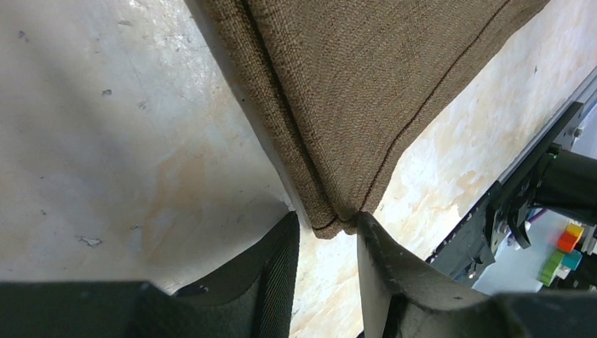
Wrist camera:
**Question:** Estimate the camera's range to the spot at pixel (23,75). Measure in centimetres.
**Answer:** 8 cm

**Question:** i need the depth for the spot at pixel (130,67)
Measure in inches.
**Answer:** 4 in

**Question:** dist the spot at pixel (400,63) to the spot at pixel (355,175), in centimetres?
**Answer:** 5 cm

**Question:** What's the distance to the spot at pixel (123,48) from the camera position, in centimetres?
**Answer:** 9 cm

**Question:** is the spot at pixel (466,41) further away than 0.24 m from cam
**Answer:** no

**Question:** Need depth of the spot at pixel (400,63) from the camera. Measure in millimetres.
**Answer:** 150 mm

